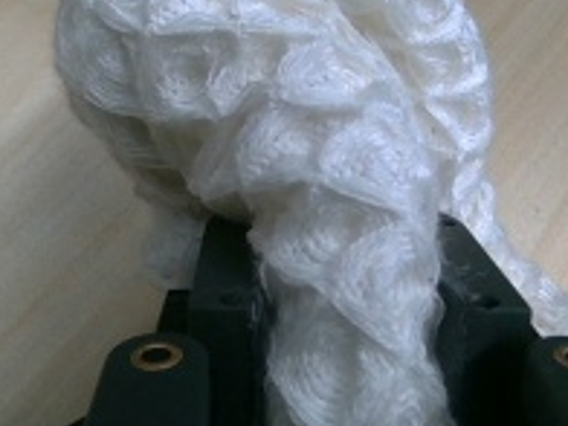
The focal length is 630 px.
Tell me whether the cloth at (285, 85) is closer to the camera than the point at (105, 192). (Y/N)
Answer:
Y
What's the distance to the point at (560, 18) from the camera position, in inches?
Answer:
8.1
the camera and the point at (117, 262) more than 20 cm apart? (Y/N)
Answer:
N
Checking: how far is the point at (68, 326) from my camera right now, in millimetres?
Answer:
135
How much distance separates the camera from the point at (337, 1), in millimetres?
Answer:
85
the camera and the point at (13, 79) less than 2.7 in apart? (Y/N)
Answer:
N
